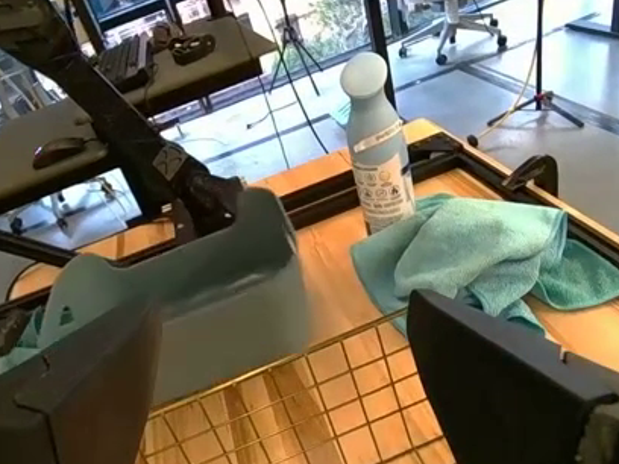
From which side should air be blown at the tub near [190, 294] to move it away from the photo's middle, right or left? Right.
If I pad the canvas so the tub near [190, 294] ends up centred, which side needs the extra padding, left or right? Left.
